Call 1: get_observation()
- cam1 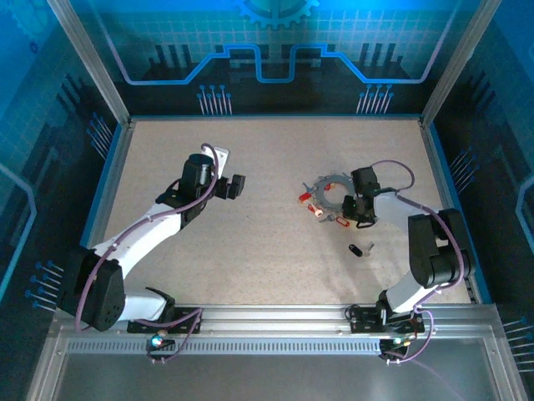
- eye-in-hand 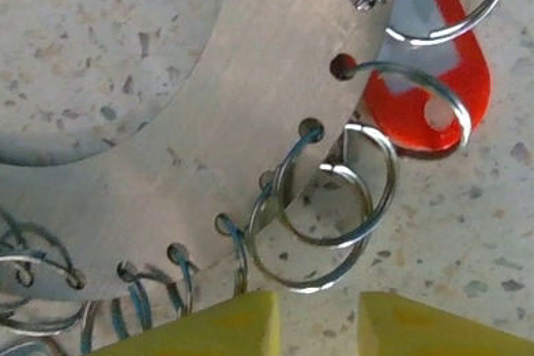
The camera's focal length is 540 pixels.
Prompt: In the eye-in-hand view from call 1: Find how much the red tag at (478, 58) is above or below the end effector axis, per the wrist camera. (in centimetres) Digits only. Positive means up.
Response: 4.1

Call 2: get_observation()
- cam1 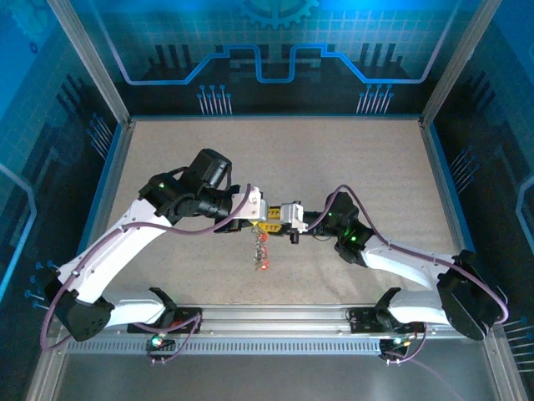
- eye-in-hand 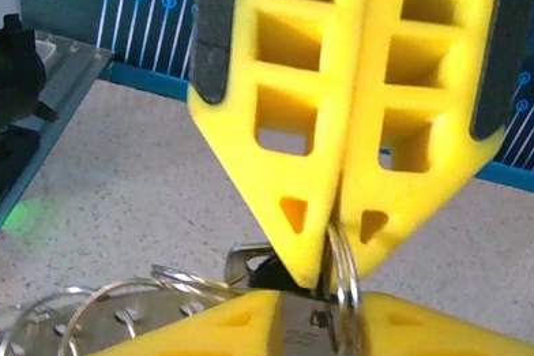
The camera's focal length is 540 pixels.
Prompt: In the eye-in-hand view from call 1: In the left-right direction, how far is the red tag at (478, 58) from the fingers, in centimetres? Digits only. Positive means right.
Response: 2.8

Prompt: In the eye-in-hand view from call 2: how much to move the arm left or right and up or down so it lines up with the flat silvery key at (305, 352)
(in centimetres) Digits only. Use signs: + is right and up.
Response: -0.2, -1.4

